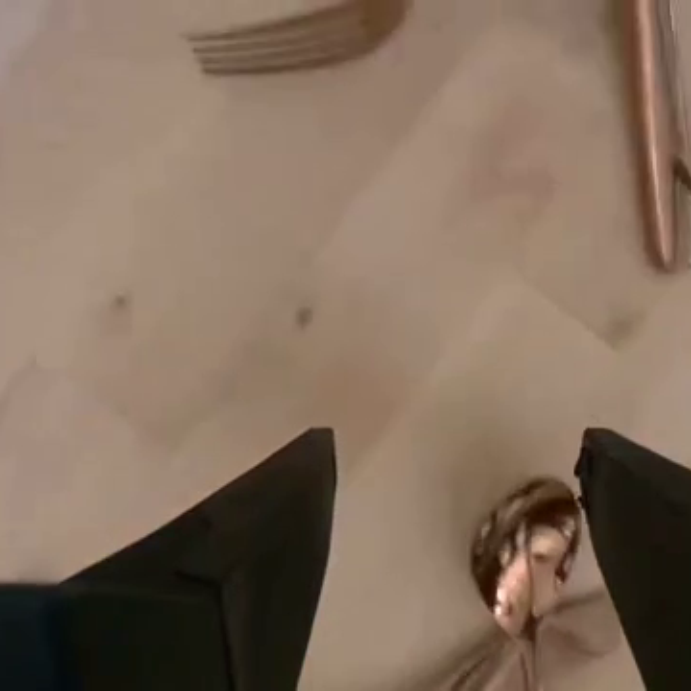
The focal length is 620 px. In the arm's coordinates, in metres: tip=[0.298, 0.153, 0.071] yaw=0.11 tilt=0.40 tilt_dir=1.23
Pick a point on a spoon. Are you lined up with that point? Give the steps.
Spoon: pixel (523, 549)
Going straight down, the gripper lands at: (398, 419)
Gap right in the image ≈ 0.038 m
Gap up in the image ≈ -0.040 m
Image right, in the arm's axes = (cos(yaw), sin(yaw)) = (cos(0.11), sin(0.11)) = (0.994, 0.110)
Image up, in the arm's axes = (-sin(yaw), cos(yaw)) = (-0.110, 0.994)
Move = gap right · image right + gap up · image up = 0.038 · (0.994, 0.110) + (-0.040) · (-0.110, 0.994) = (0.042, -0.036) m
Goal = tip + move = (0.298, 0.153) + (0.042, -0.036) = (0.340, 0.117) m
Length of the move = √(0.042² + (-0.036)²) = 0.055 m
Lined up (within 0.02 m)? 0.055 ≥ 0.02, so no
